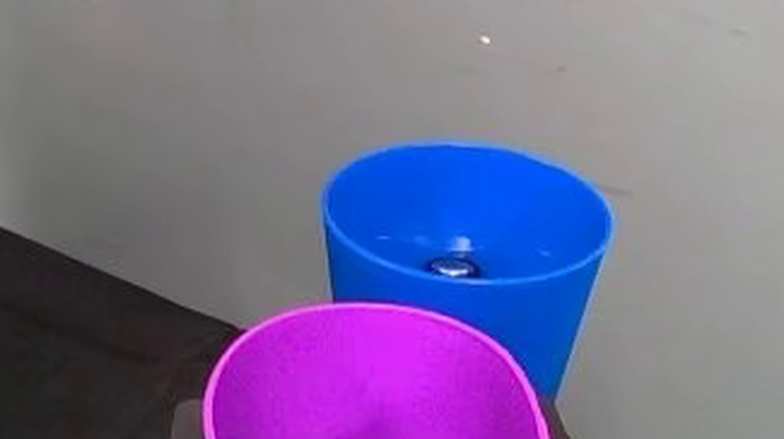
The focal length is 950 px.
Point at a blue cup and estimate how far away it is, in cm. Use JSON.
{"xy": [486, 237], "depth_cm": 23.5}
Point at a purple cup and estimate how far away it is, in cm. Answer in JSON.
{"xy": [375, 430], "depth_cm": 16.0}
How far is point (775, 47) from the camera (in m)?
0.550
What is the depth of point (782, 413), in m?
0.646
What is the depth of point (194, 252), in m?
0.917
